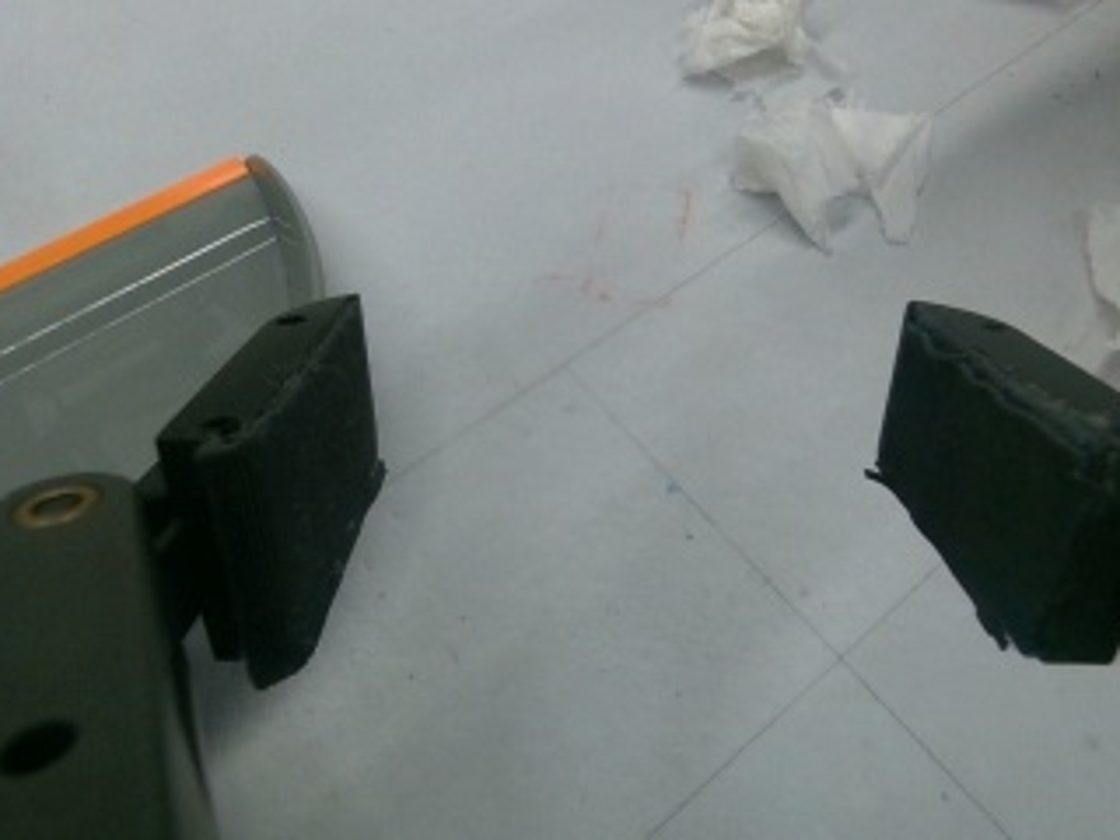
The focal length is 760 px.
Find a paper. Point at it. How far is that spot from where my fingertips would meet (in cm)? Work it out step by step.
Where the fingertips would meet: at (618, 387), depth ≈ 10.8 cm
Paper: at (824, 152), depth ≈ 20.1 cm
Ahead = object depth − fingertip depth = 20.1 − 10.8 = 9.3 cm
Right of the fingertips ≈ 5.9 cm
Down from the fingertips ≈ -6.7 cm
Distance = √(ahead² + right² + down²) = √(9.3² + 5.9² + (-6.7)²) = 12.9 cm
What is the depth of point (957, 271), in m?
0.201
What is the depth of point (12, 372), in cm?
19.5
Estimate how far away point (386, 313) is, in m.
0.203
